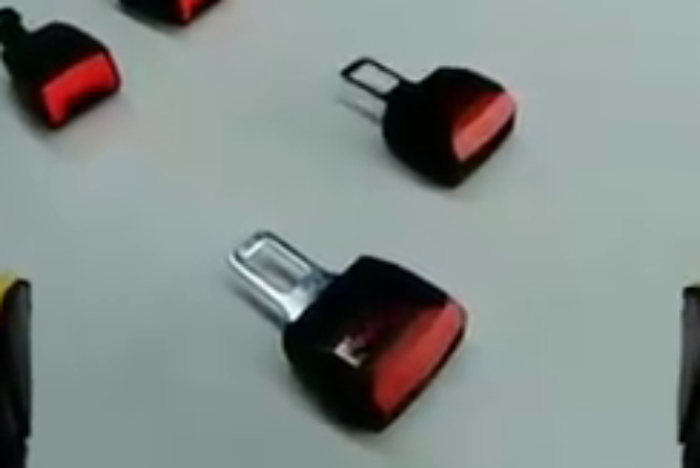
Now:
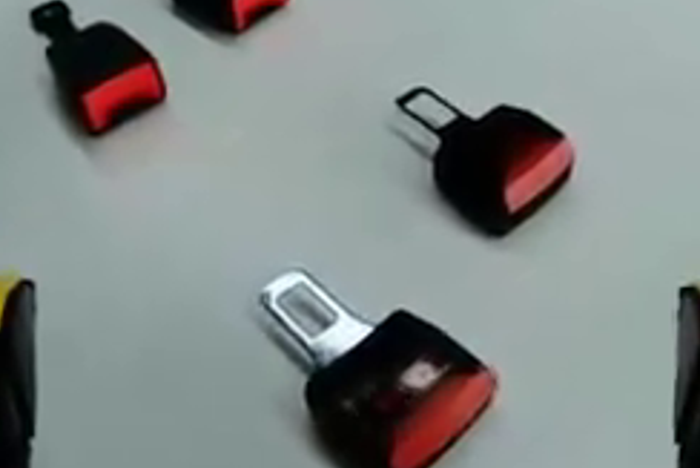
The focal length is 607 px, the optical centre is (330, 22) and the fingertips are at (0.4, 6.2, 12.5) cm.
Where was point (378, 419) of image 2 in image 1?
[357, 360]
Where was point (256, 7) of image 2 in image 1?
out of view
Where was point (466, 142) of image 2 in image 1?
[409, 103]
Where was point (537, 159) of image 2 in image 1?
[481, 111]
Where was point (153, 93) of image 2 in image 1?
[108, 83]
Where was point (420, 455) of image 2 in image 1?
[401, 391]
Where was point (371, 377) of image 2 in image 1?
[345, 322]
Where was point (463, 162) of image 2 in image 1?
[409, 121]
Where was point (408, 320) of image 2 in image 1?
[374, 264]
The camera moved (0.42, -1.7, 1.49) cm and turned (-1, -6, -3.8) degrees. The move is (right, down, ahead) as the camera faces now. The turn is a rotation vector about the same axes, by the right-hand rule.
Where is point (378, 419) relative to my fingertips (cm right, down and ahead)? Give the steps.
Same point in image 1: (357, 360)
Lens distortion: too large to triangulate
Depth by eye ≈ 15.2 cm
Right of the camera ≈ 1.4 cm
Down from the camera ≈ 11.8 cm
Offset = (right, down, depth) - fingertips = (1.4, 11.8, 15.2) - (0.4, 6.2, 12.5) = (1.0, 5.6, 2.7) cm
Would the fingertips close on that exact spot? no
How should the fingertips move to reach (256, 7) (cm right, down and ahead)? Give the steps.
Same point in image 1: out of view, so can't triangulate
Depth by eye ≈ 36.6 cm
Right of the camera = (x - centre x) × depth / focal length = (256 - 330) × 36.6 / 607 = -4.5 cm
Down from the camera = (y - centre y) × depth / focal length = (7 - 22) × 36.6 / 607 = -0.9 cm
Offset = (right, down, depth) - fingertips = (-4.5, -0.9, 36.6) - (0.4, 6.2, 12.5) = (-4.9, -7.1, 24.1) cm
Would the fingertips close on that exact spot? no
